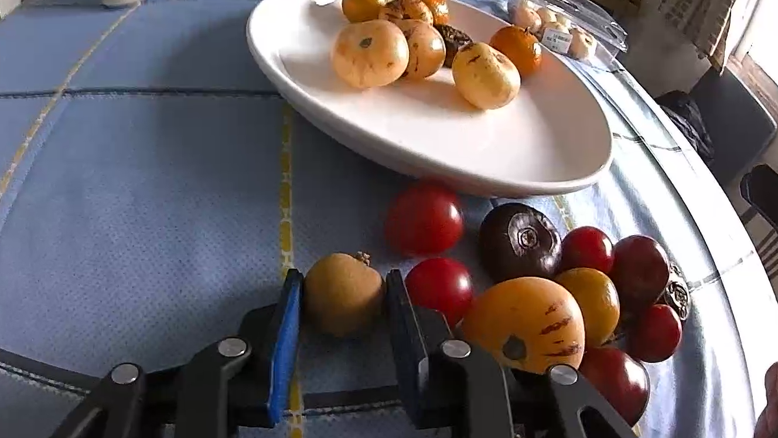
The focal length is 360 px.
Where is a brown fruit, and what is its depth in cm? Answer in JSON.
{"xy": [344, 294], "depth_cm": 11.0}
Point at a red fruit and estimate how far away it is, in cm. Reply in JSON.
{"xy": [439, 288], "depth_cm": 11.6}
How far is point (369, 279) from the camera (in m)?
0.114
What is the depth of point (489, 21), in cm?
29.5
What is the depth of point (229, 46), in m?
0.236
